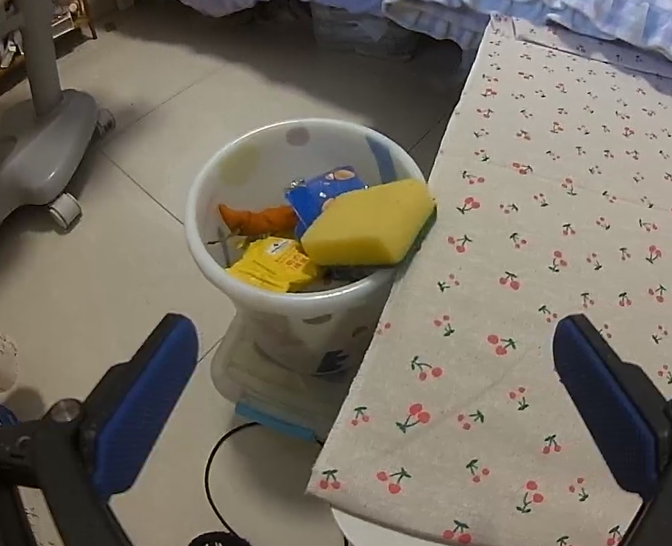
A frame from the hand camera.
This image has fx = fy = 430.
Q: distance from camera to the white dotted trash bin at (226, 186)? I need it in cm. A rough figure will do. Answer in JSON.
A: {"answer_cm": 36}
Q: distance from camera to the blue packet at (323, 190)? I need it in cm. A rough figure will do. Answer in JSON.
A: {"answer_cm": 36}
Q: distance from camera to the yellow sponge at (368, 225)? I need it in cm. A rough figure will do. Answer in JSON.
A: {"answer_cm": 26}
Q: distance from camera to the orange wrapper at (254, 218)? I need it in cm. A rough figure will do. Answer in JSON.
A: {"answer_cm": 36}
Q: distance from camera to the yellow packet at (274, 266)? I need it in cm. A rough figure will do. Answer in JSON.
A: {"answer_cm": 33}
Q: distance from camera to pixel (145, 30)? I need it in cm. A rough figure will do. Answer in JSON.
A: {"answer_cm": 122}
